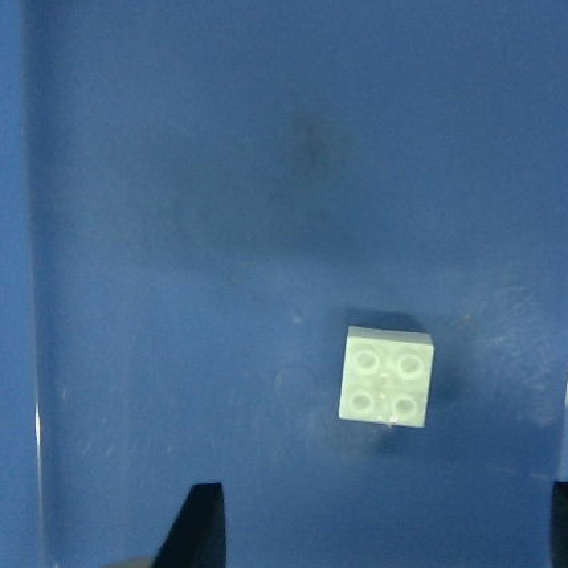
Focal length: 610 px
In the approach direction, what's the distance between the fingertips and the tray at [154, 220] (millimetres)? 119 millimetres
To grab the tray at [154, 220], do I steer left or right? left
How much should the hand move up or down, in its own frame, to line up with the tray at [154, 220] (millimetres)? up: 70 millimetres
